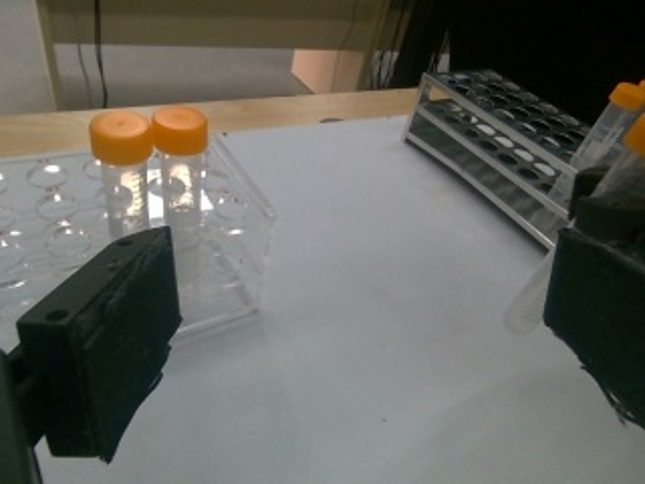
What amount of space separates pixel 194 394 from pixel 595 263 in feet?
0.612

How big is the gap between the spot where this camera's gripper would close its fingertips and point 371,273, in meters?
0.195

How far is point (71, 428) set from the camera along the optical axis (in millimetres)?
65

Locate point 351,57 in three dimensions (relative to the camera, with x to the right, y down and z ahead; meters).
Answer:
(0.118, -0.745, 1.768)

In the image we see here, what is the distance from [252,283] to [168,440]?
3.40 inches

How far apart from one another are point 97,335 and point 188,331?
179 mm

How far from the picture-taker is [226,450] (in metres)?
0.197

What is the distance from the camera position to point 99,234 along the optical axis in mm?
181

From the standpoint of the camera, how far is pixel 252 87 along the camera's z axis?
6.831 ft

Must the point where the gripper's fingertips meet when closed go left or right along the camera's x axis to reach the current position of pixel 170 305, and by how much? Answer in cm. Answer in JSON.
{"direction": "left", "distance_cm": 4.0}

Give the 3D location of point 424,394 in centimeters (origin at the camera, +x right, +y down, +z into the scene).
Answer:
(5.6, 8.4, 24.1)

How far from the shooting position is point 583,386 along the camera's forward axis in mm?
269

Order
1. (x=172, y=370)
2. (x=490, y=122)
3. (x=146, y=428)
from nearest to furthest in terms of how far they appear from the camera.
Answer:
1. (x=146, y=428)
2. (x=172, y=370)
3. (x=490, y=122)

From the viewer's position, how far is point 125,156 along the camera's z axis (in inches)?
6.03

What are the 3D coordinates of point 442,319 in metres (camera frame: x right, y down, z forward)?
(0.078, 0.051, 0.286)

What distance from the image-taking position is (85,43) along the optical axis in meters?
1.274

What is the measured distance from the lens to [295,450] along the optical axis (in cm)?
20.4

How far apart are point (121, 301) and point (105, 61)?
2.291 meters

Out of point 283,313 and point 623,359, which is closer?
point 623,359

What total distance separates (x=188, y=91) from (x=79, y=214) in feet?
6.278

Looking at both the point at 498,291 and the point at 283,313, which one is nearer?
the point at 283,313

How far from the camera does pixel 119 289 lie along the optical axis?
73 mm

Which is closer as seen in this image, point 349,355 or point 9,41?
point 349,355

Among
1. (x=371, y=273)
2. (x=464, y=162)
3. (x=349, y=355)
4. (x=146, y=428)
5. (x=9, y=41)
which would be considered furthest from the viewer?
(x=9, y=41)

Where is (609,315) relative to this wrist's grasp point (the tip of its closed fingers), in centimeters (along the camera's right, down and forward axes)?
(4.6, 1.2, -2.9)

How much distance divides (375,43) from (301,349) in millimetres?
1706

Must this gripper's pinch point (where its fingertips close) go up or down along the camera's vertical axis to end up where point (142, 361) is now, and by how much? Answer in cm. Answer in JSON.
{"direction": "down", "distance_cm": 2.0}
